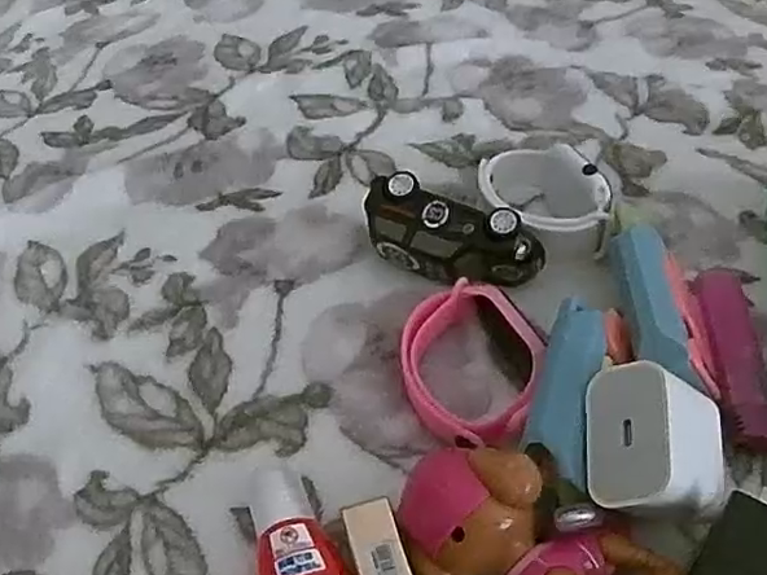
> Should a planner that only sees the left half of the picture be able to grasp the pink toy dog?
no
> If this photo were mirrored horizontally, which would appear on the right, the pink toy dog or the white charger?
the pink toy dog
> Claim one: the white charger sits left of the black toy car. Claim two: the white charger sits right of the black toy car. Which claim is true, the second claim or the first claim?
the second claim
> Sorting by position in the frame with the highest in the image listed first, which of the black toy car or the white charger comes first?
the black toy car
